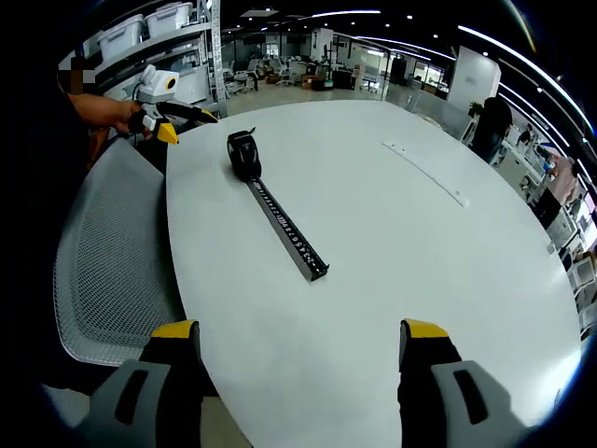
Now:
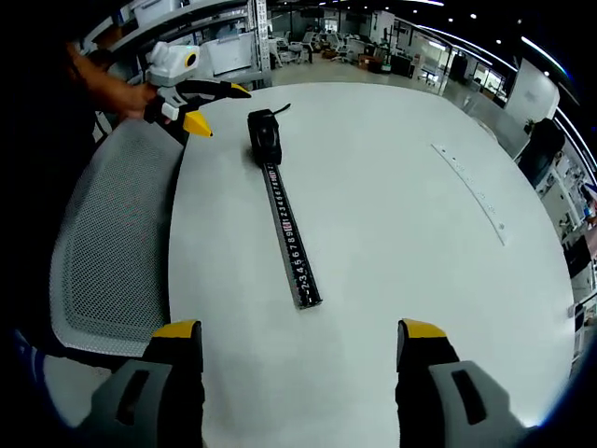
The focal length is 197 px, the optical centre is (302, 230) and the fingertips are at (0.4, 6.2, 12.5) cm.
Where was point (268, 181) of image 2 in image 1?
[255, 191]
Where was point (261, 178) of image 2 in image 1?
[247, 190]
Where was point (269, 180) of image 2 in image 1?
[255, 189]
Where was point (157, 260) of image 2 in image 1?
[160, 270]
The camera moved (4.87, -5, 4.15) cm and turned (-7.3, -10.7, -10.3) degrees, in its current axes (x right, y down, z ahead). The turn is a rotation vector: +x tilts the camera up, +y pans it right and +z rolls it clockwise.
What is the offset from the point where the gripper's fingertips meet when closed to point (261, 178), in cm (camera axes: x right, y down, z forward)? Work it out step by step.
Match in image 1: (247, 190)
Lens distortion: small
Corrected for the turn = (247, 190) rotated by (7.3, 10.7, 10.3) degrees = (294, 159)
Shift in x = 294 − 261 = 33 px
Pixels from centre = 294 − 302 = -8 px
Depth = (focal length × move right − pixels from centre × move ahead) ÷ shift = (197 × 4.87 − (-8) × 4.15) ÷ 33 = (959.39 − (-33.2)) ÷ 33 = 992.59 ÷ 33 = 30.1 cm
Right of the camera ≈ -6.5 cm
Down from the camera ≈ -8.3 cm
From the fingertips = (right, down, depth) − fingertips = (-6.5, -8.3, 30.1) − (0.4, 6.2, 12.5) = (-6.9, -14.5, 17.6) cm
Between the fingers? no
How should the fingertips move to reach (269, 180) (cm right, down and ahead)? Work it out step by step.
Match in image 1: (255, 189)
Lens distortion: small
Corrected for the turn = (255, 189) rotated by (7.3, 10.7, 10.3) degrees = (302, 159)
Shift in x = 302 − 269 = 33 px
Pixels from centre = 302 − 302 = 0 px
Depth = (focal length × move right − pixels from centre × move ahead) ÷ shift = (197 × 4.87 − 0 × 4.15) ÷ 33 = (959.39 − 0) ÷ 33 = 959.39 ÷ 33 = 29.1 cm
Right of the camera ≈ -5.1 cm
Down from the camera ≈ -7.7 cm
From the fingertips = (right, down, depth) − fingertips = (-5.1, -7.7, 29.1) − (0.4, 6.2, 12.5) = (-5.5, -13.9, 16.6) cm
Between the fingers? no
